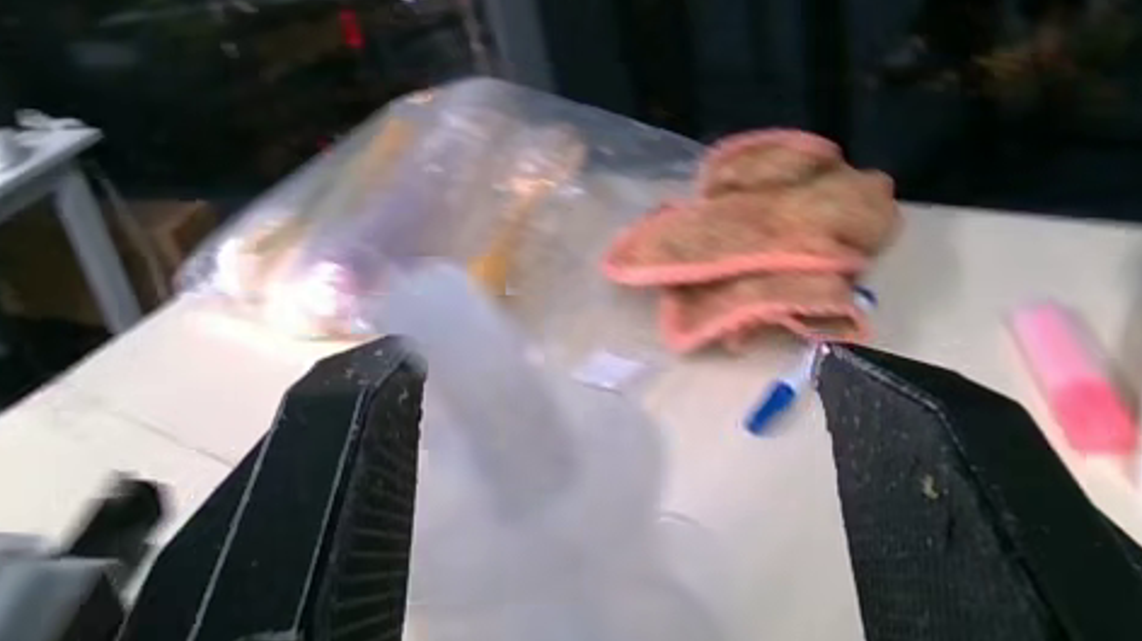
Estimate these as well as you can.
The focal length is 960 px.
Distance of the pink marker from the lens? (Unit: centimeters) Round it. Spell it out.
forty-five centimetres
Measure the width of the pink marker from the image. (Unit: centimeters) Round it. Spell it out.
four centimetres
